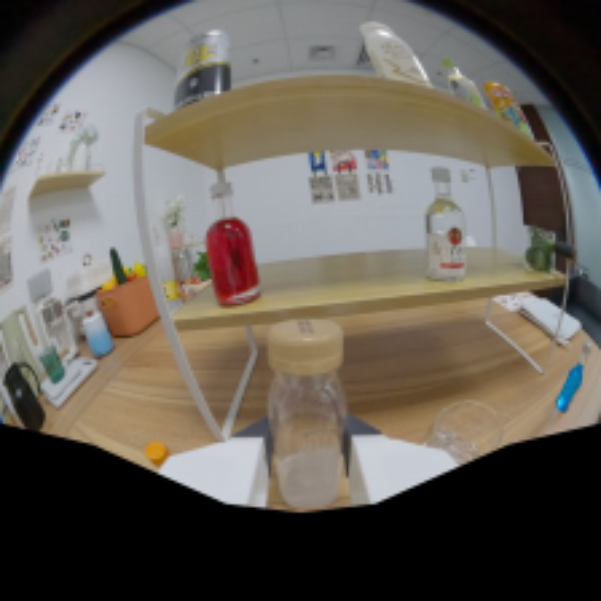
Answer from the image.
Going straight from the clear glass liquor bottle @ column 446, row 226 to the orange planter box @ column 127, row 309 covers 27 inches.
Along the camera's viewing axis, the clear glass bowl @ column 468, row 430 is 6 inches out.
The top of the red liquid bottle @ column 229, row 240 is 10 inches above the tabletop.
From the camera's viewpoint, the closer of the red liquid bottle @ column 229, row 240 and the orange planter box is the red liquid bottle.
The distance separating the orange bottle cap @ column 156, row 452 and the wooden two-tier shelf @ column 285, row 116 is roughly 11 inches.
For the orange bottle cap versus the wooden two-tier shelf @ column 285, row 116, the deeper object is the wooden two-tier shelf.
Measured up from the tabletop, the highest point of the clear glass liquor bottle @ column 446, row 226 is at 10 inches.
